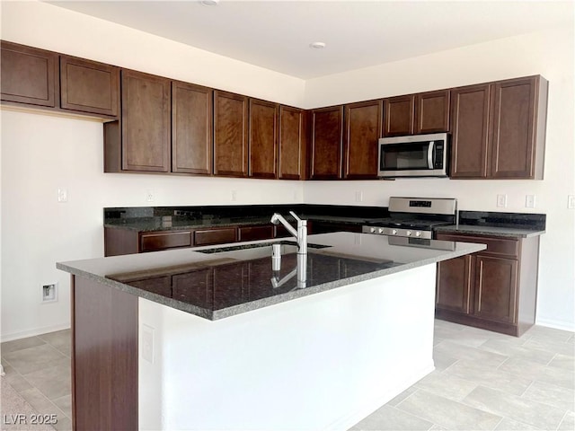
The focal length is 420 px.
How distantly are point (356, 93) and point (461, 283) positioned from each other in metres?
2.60

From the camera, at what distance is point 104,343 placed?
5.50 feet

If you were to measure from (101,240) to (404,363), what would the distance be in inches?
109

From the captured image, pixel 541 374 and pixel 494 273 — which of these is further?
pixel 494 273

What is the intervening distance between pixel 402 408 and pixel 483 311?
1.72 metres

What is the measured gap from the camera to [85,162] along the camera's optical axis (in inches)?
144

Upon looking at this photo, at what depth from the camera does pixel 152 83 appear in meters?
3.76

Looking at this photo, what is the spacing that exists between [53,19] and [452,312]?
424 cm

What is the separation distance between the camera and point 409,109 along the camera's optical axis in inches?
170

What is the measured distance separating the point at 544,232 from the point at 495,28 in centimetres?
187

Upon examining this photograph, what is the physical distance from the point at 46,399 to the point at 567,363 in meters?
3.44

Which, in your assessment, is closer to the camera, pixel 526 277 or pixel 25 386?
pixel 25 386

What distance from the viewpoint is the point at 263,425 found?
1.72 metres

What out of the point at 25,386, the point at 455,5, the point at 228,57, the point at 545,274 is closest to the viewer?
the point at 25,386

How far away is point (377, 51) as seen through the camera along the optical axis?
4422mm

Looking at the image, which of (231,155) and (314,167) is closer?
(231,155)

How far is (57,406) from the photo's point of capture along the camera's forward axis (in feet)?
7.64

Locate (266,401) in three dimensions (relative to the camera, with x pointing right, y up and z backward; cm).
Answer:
(-9, -76, -173)

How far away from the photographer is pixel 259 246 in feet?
7.95

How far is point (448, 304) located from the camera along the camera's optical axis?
3.88m

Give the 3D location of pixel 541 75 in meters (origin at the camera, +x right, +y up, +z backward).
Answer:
(2.22, 1.22, -3.68)

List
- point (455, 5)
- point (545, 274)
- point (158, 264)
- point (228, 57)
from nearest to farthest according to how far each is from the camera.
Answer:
point (158, 264) → point (455, 5) → point (545, 274) → point (228, 57)

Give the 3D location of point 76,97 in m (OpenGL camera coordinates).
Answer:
(-1.63, 0.92, -3.27)
